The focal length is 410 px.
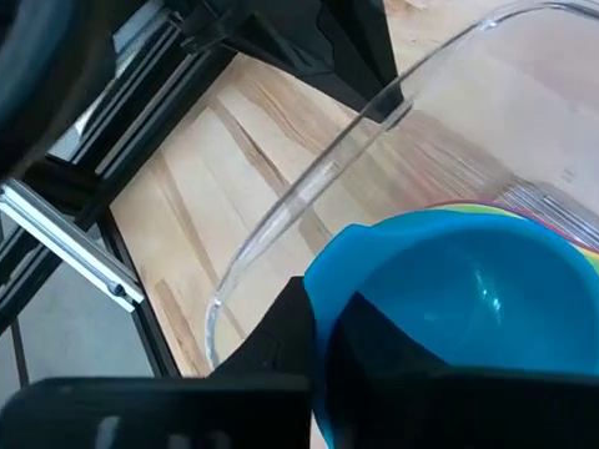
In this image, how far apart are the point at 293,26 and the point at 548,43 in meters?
0.163

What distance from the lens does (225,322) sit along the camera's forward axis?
0.879 feet

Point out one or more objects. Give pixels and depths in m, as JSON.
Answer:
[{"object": "light blue cup", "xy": [464, 299], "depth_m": 0.114}]

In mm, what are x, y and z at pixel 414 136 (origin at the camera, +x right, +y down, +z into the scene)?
(65, -50, 238)

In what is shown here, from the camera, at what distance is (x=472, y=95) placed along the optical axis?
0.227 m

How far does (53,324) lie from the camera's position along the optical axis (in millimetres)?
1535

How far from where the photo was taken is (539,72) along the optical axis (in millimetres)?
213

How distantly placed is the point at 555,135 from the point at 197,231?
22.9 centimetres

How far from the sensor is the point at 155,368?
0.287 m

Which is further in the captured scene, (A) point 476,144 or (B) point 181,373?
(B) point 181,373

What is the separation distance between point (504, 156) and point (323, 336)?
0.561 feet

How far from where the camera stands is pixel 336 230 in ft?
0.807

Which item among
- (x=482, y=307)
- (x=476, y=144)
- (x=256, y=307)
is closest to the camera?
(x=482, y=307)

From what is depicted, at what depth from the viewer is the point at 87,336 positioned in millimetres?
1409

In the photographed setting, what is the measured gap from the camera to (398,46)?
25.9 cm

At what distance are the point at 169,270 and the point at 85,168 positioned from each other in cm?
13.4

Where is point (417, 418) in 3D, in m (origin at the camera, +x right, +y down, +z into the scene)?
(0.013, 0.021, 0.045)

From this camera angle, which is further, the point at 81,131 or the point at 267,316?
the point at 81,131
